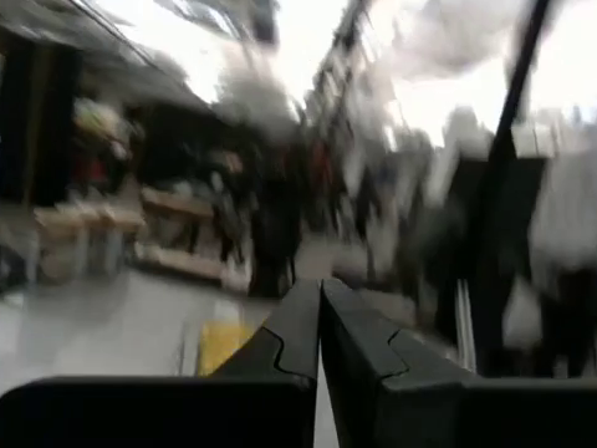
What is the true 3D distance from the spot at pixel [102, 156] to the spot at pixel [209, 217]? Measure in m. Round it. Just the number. 3.5
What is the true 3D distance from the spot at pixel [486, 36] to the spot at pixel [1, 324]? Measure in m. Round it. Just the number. 4.4
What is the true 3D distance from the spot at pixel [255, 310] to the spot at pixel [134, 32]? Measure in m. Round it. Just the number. 4.7
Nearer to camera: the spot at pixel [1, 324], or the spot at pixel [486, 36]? spot at pixel [1, 324]
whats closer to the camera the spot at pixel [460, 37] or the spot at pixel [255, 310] spot at pixel [255, 310]
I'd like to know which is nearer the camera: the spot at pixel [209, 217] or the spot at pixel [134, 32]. spot at pixel [209, 217]
